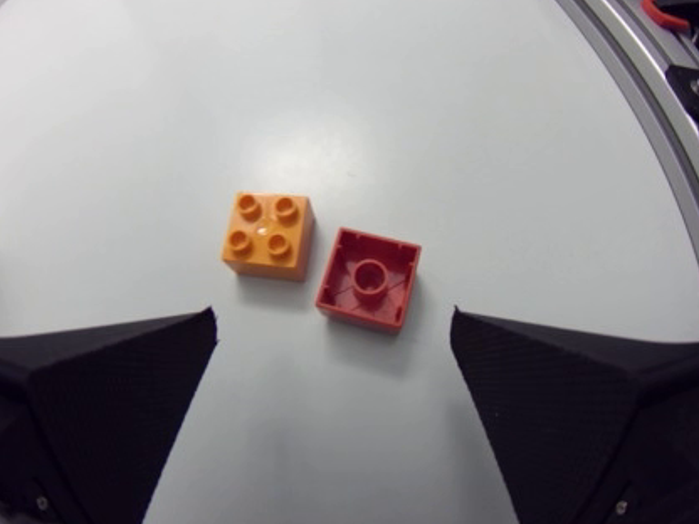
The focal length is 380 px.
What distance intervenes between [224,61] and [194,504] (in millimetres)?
249

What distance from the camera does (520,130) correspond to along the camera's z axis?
0.179m

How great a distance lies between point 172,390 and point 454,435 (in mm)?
106

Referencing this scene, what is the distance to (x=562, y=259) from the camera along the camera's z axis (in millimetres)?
156

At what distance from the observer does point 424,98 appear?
189 mm

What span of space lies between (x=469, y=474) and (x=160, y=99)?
0.861 ft

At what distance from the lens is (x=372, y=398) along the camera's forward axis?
14.4cm

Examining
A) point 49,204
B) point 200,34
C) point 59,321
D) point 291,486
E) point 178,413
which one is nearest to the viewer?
point 178,413

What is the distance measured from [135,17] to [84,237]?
22.0 centimetres

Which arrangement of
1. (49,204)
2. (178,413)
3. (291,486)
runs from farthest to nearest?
(49,204) → (291,486) → (178,413)

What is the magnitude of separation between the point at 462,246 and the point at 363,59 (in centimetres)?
12.6

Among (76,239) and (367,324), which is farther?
(76,239)

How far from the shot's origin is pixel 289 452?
0.454ft

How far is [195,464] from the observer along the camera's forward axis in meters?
0.137

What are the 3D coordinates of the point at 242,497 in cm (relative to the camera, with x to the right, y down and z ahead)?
(-4.2, 9.9, 13.2)

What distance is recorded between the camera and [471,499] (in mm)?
127

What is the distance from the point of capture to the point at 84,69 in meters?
0.229

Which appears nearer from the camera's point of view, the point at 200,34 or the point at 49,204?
the point at 49,204

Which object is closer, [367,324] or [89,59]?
[367,324]

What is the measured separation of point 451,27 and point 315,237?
0.555 ft

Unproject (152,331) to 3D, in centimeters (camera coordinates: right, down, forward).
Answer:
(-4.4, 1.7, 7.6)

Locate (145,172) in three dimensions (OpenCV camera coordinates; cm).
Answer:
(-11.4, -4.8, 18.6)

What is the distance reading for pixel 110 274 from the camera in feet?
0.550
